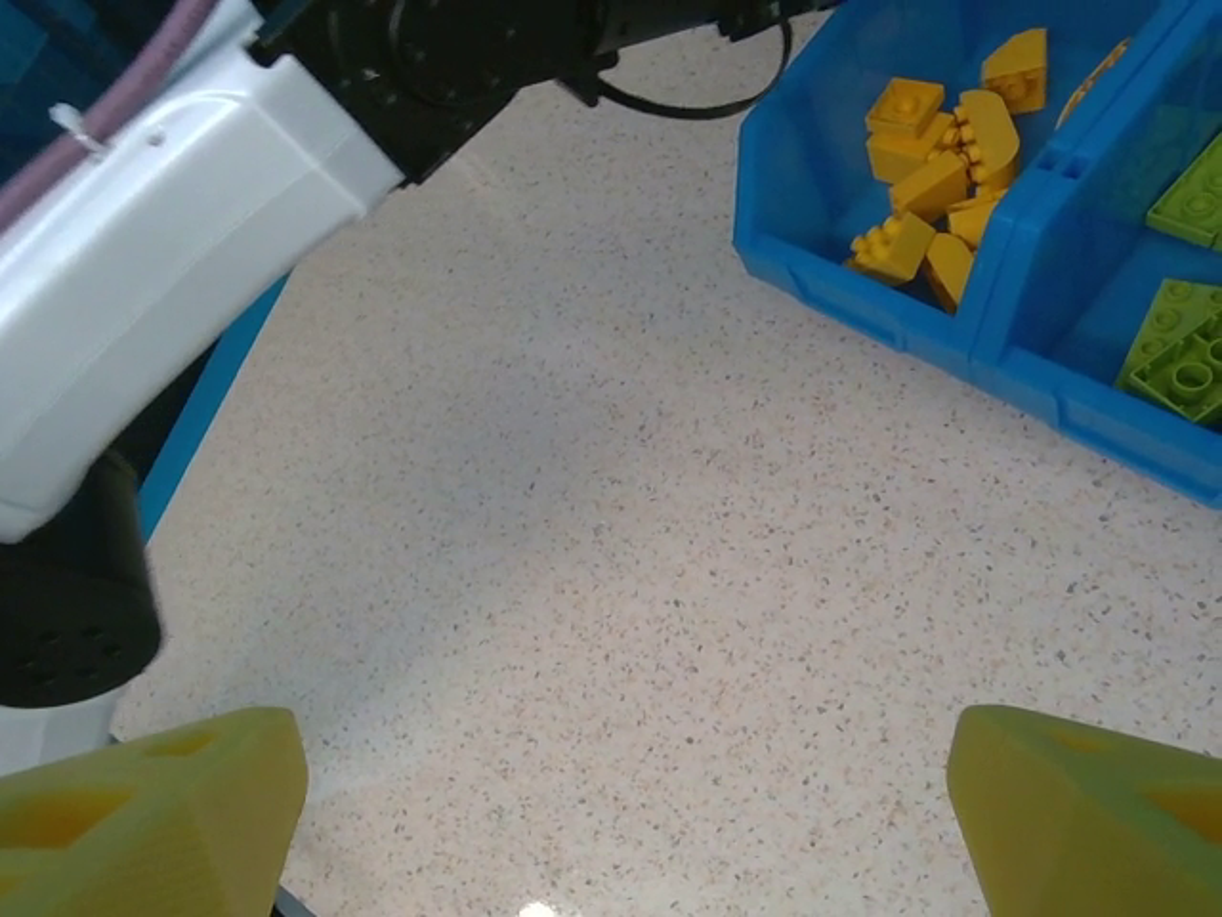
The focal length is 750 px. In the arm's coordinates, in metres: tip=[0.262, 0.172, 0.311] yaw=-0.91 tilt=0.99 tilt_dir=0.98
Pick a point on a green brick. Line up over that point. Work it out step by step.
Green brick: at (1186, 211)
Going straight down, the gripper lands at: (915, 806)
Error right in the picture ≈ 0.174 m
Error up in the picture ≈ 0.260 m
Picture right, in the arm's axes = (cos(yaw), sin(yaw)) = (cos(-0.91), sin(-0.91)) = (0.614, -0.790)
Picture up, in the arm's axes = (-sin(yaw), cos(yaw)) = (0.790, 0.614)
Move = error right × picture right + error up × picture up = 0.174 × (0.614, -0.790) + 0.260 × (0.790, 0.614) = (0.312, 0.022) m
Target = tip + move = (0.262, 0.172) + (0.312, 0.022) = (0.574, 0.194) m
Length of the move = √(0.312² + 0.022²) = 0.313 m
Lined up before the move (within 0.02 m)? 0.313 ≥ 0.02, so no
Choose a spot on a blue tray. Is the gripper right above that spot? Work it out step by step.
Blue tray: at (1072, 266)
Going straight down, the gripper lands at: (915, 806)
Error right in the picture ≈ 0.113 m
Error up in the picture ≈ 0.216 m
Picture right, in the arm's axes = (cos(yaw), sin(yaw)) = (cos(-0.91), sin(-0.91)) = (0.614, -0.790)
Picture up, in the arm's axes = (-sin(yaw), cos(yaw)) = (0.790, 0.614)
Move = error right × picture right + error up × picture up = 0.113 × (0.614, -0.790) + 0.216 × (0.790, 0.614) = (0.240, 0.043) m
Target = tip + move = (0.262, 0.172) + (0.240, 0.043) = (0.502, 0.215) m
Length of the move = √(0.240² + 0.043²) = 0.244 m
Lined up (within 0.02 m)? 0.244 ≥ 0.02, so no
